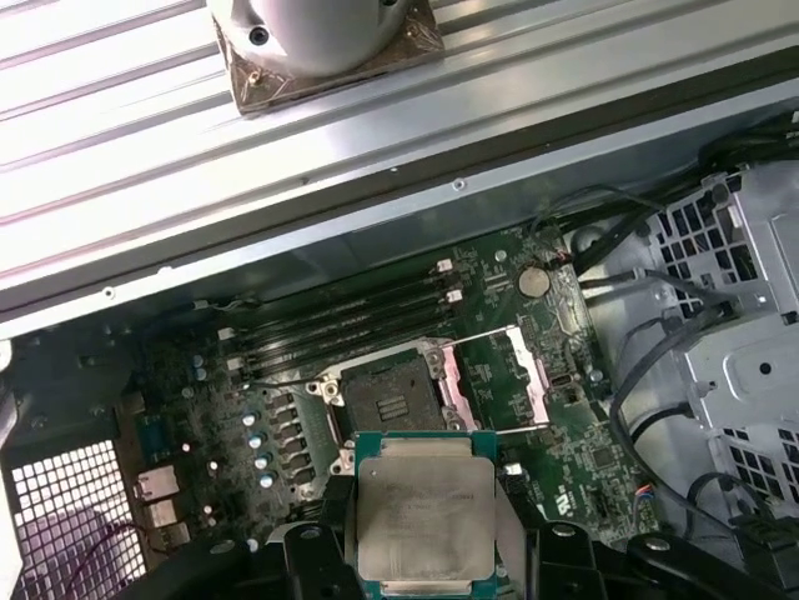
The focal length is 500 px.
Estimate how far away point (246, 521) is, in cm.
32.2
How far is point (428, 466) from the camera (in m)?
0.155
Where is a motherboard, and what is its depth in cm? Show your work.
Pixel: (467, 336)
Edge pixels: (141, 391), (609, 385)
Apparent span = √((609 − 141)² + (391 − 385)²) = 468 px
Real span ≈ 30.3 cm
Depth = focal length × real span / apparent span = 500 × 30.3 / 468 = 32.4 cm
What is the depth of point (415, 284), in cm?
33.0
